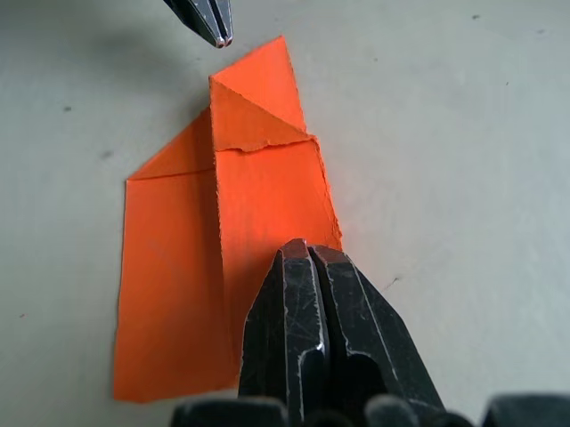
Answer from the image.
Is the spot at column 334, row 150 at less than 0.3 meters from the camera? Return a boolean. True
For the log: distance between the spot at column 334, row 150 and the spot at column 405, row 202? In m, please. About 0.033 meters
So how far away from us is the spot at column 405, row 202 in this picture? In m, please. About 0.124 meters
